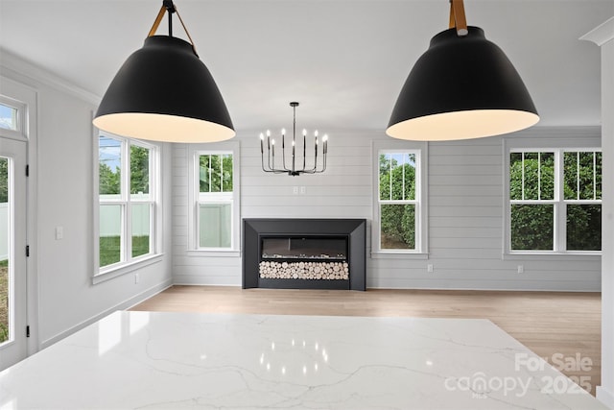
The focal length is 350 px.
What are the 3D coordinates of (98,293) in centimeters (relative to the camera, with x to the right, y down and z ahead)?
(-235, 99, 393)

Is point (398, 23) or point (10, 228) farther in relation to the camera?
point (10, 228)

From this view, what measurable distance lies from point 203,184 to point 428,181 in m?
3.62

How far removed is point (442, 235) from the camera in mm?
5465

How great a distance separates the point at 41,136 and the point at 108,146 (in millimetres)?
1082

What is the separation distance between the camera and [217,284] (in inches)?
225

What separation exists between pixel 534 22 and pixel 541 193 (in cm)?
394

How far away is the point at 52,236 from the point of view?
10.7 ft

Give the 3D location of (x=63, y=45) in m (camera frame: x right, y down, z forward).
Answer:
(-1.82, -1.19, 2.61)

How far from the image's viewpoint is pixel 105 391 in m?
0.89

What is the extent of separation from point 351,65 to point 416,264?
356cm

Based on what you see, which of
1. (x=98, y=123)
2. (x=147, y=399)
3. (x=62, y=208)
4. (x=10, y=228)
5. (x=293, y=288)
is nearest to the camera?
(x=147, y=399)

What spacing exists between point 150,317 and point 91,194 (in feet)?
9.76

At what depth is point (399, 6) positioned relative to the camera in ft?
6.92

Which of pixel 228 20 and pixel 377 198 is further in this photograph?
pixel 377 198

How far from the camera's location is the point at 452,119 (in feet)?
4.02

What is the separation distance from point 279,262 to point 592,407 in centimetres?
493

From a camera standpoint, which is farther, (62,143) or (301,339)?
(62,143)

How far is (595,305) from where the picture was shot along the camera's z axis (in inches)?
180

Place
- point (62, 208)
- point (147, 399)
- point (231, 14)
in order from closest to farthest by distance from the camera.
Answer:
point (147, 399)
point (231, 14)
point (62, 208)

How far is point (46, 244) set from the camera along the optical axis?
3203 millimetres

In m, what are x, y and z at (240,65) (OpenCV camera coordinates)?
(-0.57, -1.19, 2.99)

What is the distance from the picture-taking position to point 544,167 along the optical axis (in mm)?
5414
